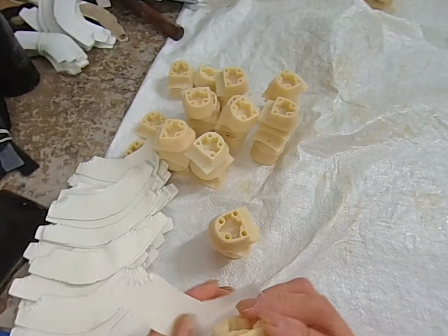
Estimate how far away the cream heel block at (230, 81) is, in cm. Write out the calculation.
Edge pixels: (226, 67), (226, 100)
Physical size ≈ 4.4 cm
Size in the image = 100 - 67 = 33 px
Focal length ≈ 280 px
Distance = focal length × physical size / size in the image = 280 × 4.4 / 33 = 37.3 cm
